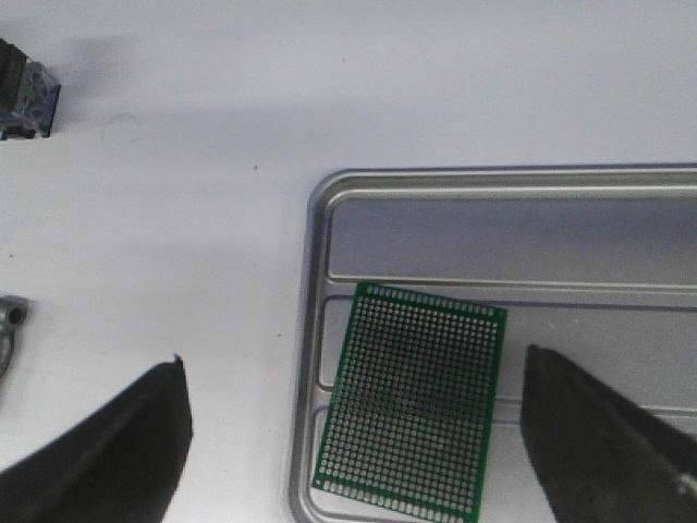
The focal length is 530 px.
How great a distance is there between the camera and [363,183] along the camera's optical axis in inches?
9.35

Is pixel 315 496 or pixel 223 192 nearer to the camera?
pixel 315 496

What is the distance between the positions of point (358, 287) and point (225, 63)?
14.1cm

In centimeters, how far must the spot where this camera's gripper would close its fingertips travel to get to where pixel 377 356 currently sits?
9.9

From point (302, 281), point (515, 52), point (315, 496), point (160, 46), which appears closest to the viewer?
point (315, 496)

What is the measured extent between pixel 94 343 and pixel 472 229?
0.173 meters

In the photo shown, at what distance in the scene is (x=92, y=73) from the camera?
291 mm

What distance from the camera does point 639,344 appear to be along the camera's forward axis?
0.201m

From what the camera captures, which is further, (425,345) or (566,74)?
(566,74)

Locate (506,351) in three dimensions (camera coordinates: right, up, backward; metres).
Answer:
(0.062, -0.039, -0.207)

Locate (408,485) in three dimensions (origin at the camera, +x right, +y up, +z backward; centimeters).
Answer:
(2.3, -8.6, -19.7)

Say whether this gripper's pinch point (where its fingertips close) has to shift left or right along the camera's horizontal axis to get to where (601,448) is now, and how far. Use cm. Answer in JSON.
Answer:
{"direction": "right", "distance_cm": 3.7}

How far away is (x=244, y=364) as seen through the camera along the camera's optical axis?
8.88 inches

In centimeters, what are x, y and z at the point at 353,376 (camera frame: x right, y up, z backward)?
(0.3, -5.1, -21.3)

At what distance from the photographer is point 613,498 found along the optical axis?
8.1 cm

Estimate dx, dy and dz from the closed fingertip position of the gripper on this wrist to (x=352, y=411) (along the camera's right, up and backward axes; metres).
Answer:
(0.000, -0.031, -0.092)

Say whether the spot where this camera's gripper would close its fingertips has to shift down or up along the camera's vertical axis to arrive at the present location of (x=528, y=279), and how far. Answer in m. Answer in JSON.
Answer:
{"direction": "up", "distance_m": 0.020}

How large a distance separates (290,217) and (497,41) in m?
0.129

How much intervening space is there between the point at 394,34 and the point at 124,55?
14.5cm

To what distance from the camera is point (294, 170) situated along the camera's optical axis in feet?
0.826

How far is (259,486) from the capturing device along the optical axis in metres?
0.209

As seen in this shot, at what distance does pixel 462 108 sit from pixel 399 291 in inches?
3.61

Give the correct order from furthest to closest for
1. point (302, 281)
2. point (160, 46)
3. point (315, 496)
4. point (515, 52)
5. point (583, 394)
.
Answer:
point (160, 46), point (515, 52), point (302, 281), point (315, 496), point (583, 394)

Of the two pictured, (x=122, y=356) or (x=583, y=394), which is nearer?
(x=583, y=394)

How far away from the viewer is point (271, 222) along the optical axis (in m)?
0.245

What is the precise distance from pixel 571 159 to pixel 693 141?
49 mm

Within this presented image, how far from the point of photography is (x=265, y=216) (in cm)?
24.7
